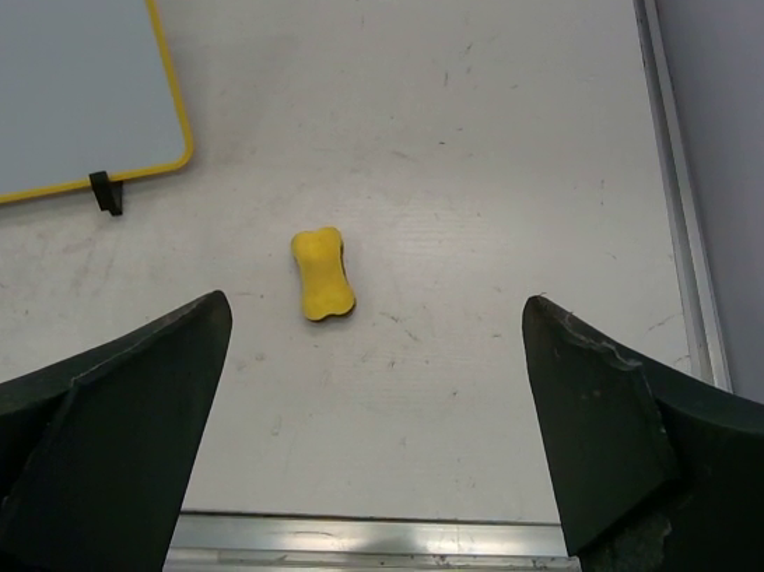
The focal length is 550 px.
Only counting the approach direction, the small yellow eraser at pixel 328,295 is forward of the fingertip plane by 148 mm.
